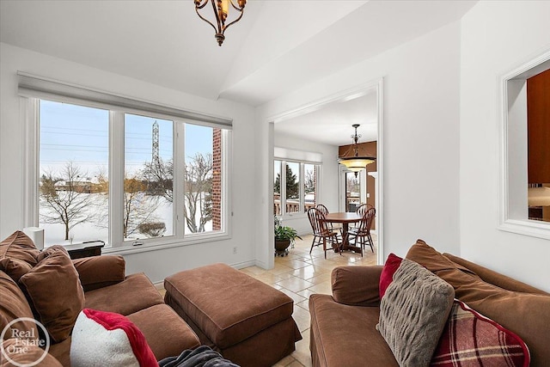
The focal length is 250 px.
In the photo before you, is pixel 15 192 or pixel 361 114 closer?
pixel 15 192

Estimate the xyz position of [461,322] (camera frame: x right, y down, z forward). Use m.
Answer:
(0.77, 0.57, 1.04)

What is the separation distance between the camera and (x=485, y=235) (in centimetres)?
175

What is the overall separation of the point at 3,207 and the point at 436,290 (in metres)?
3.42

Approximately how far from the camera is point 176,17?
264cm

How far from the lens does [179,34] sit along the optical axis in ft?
9.21

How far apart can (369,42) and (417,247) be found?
6.15 ft

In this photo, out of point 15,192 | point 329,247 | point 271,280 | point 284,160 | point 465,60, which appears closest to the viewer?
point 465,60

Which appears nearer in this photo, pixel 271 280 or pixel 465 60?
pixel 465 60

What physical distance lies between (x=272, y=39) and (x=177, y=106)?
5.12 feet

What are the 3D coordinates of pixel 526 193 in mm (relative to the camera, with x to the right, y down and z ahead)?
(1593, 65, 1599)

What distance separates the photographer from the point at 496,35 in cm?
169

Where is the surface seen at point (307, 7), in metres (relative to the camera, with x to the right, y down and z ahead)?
(0.29, -1.61, 2.31)

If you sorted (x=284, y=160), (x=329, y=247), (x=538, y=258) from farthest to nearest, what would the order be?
(x=284, y=160)
(x=329, y=247)
(x=538, y=258)

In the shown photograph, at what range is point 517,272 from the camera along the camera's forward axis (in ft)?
4.90

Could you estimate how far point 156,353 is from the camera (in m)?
1.29

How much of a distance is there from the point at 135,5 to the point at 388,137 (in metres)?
2.78

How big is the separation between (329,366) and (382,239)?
5.14 feet

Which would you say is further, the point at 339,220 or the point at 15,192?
the point at 339,220

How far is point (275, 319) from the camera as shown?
1.86 meters

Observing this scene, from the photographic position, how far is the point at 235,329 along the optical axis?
1.65 metres

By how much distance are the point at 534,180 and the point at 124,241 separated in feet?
12.8

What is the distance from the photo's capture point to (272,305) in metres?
1.87
